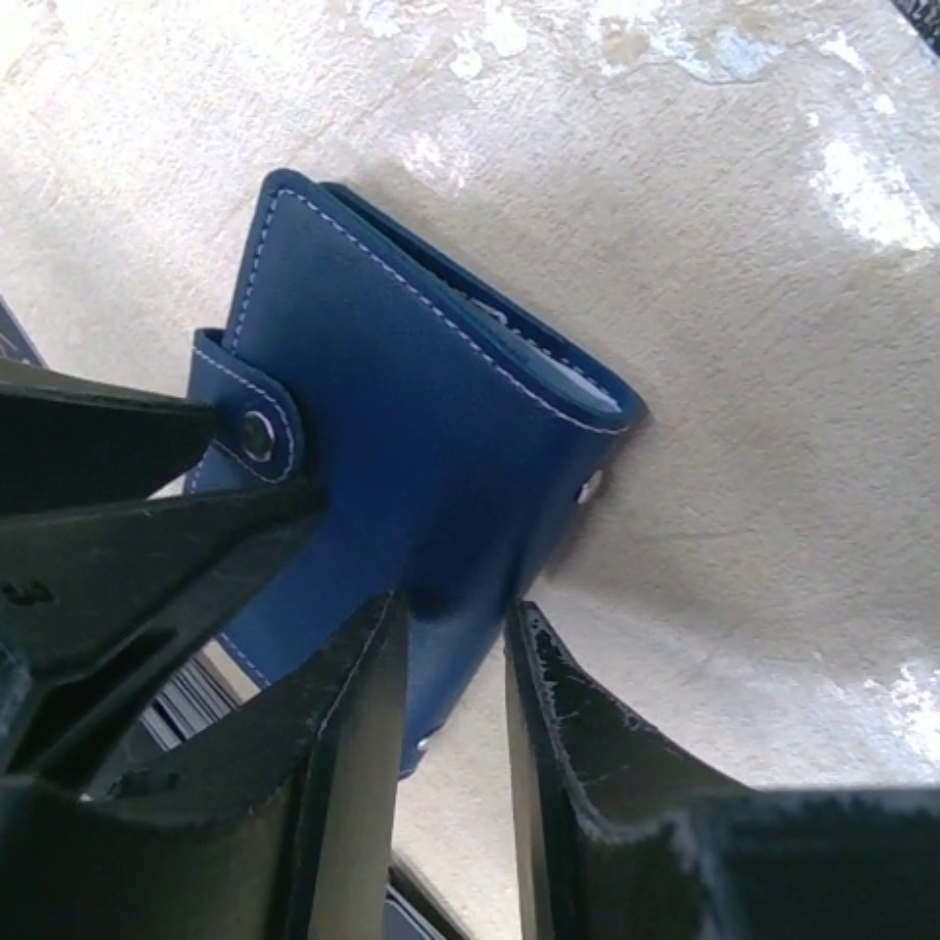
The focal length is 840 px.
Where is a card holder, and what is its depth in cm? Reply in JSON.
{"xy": [390, 386], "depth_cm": 14.2}
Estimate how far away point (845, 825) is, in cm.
3.2
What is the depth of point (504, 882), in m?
0.196
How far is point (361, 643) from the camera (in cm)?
11.6
